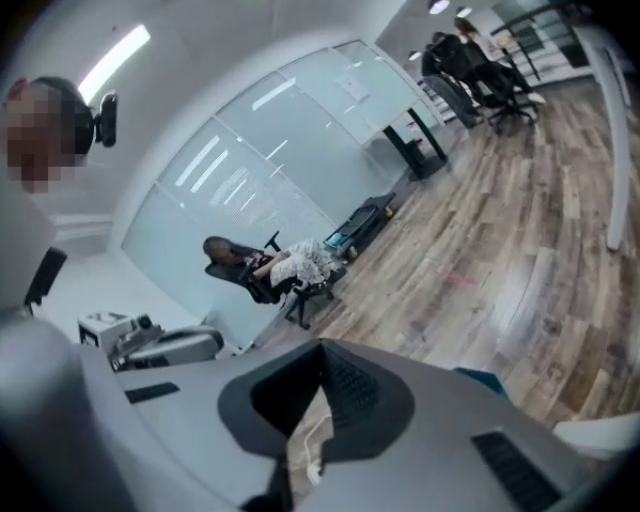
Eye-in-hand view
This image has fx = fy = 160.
Of the point at (436, 157) and the office chair at (260, 291), the shallower in depth is the office chair at (260, 291).
In camera coordinates, the point at (323, 273) has a depth of 1.6 metres.
The vector from the office chair at (260, 291) to the point at (323, 273) has a length of 0.6 metres.
